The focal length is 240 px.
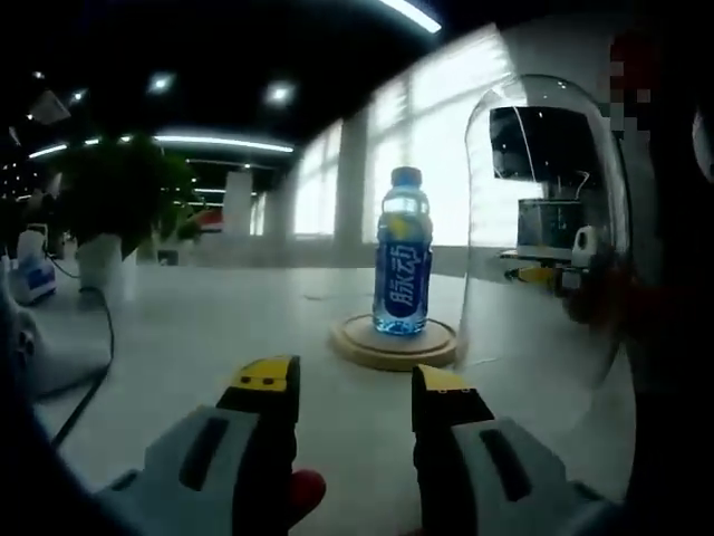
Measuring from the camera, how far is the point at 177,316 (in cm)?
29.1

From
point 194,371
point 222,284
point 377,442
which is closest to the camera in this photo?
point 377,442

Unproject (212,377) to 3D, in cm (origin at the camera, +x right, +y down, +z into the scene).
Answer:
(-13.4, 10.6, 16.1)

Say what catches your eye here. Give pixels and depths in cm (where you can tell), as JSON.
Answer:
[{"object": "clear glass dome cover", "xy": [547, 223]}, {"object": "blue-capped blue Mizone bottle", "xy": [403, 255], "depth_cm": 26.9}]

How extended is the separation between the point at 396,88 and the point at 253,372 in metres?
2.897

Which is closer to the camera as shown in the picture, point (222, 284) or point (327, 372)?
point (327, 372)

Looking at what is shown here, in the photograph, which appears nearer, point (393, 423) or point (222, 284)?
point (393, 423)

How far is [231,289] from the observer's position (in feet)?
1.798

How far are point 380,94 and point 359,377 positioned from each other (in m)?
3.076

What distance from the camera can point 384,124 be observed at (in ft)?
7.729

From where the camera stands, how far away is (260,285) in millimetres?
660

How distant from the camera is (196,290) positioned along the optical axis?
1.598 ft

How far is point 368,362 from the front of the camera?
225 mm

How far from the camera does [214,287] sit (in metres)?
0.559

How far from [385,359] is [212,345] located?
7.87 inches

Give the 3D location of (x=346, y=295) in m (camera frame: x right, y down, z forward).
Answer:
(-0.039, 0.089, 0.593)

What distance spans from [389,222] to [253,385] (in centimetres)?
22.9

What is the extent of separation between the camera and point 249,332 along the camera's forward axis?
0.289 m
